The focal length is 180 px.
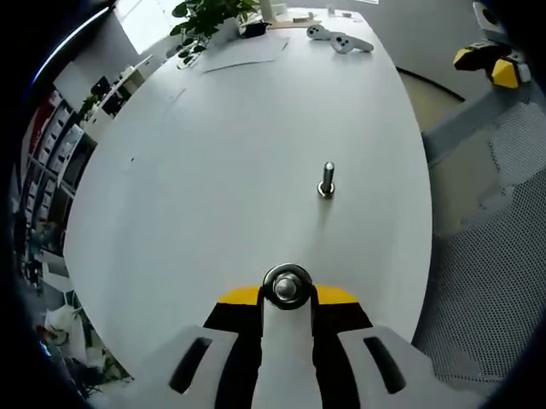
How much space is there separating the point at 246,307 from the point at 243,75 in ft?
1.521

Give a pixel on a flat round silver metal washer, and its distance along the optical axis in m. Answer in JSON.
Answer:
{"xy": [287, 285], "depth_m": 0.127}

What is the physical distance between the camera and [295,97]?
282 mm

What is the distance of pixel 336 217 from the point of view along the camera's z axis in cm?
20.1

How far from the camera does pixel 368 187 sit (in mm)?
207

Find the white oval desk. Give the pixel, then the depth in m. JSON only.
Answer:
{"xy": [213, 171], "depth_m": 0.249}

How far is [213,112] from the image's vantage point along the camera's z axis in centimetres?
30.3

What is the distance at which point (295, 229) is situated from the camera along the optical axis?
203 mm

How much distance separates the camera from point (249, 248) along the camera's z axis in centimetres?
20.3

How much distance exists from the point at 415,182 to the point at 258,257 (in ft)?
0.747

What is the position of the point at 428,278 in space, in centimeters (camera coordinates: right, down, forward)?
(18.6, 9.1, 16.3)

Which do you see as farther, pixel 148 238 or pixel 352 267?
pixel 148 238

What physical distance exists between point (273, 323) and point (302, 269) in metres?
0.094

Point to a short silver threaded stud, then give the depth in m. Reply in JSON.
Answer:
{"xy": [327, 179], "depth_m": 0.170}

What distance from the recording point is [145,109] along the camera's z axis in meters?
0.408

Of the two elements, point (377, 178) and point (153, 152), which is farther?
point (153, 152)

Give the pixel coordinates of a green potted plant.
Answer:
[209,14]

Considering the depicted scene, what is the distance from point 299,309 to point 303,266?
0.163 feet

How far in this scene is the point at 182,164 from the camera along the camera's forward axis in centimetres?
26.8

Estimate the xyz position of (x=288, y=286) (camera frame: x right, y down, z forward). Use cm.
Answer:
(0.3, 6.0, 12.7)

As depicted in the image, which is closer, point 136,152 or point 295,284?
point 295,284
